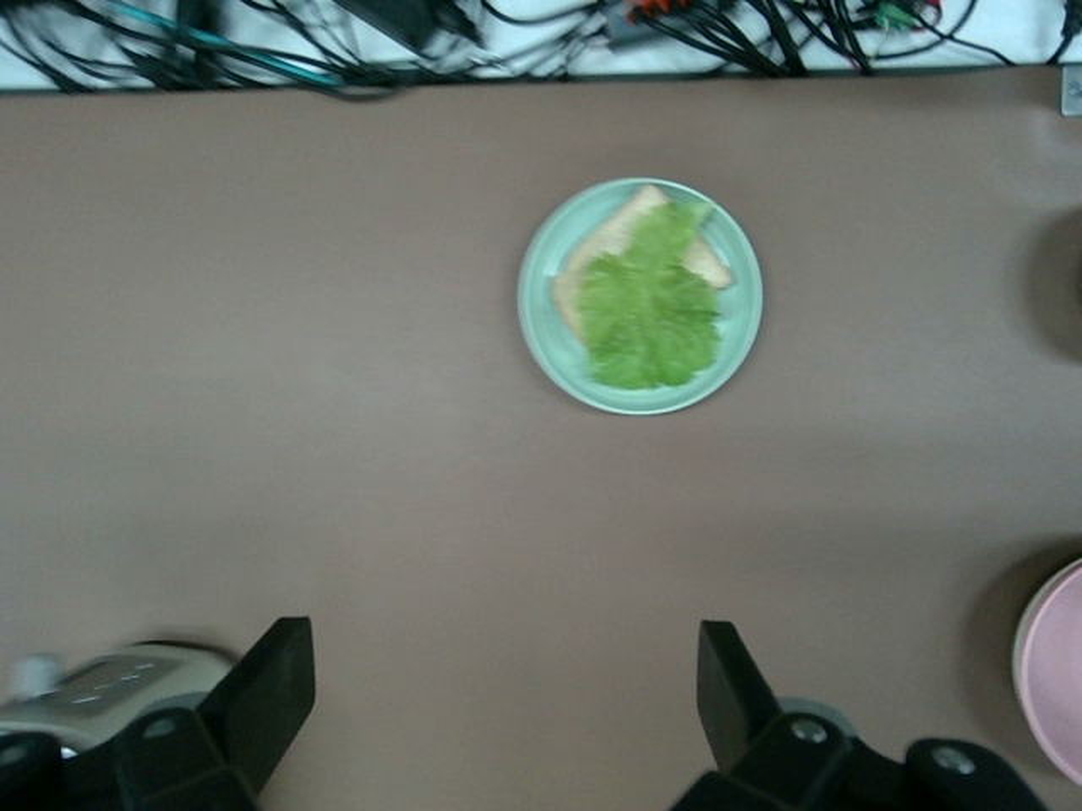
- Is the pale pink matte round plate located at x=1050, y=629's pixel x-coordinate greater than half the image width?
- Yes.
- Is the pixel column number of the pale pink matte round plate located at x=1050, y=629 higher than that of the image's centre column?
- Yes.
